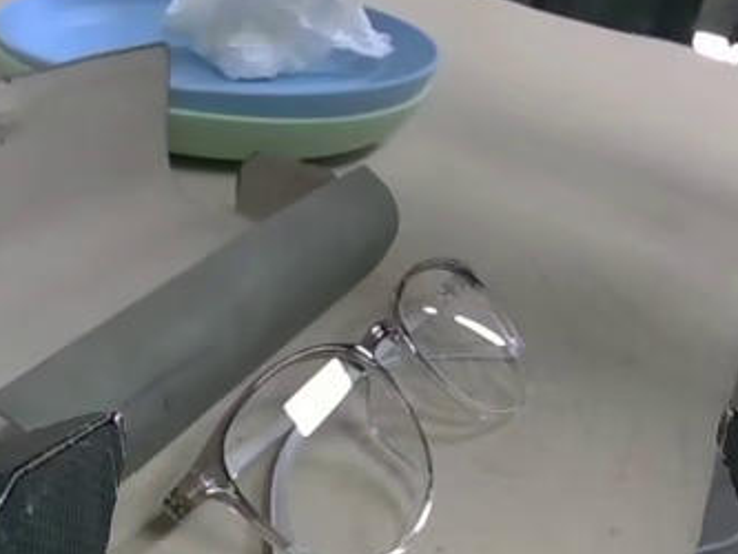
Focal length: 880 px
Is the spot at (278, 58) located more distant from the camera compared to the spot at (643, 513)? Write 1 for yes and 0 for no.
1
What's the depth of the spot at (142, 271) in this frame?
25.1 centimetres
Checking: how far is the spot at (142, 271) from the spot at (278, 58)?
16.8 centimetres
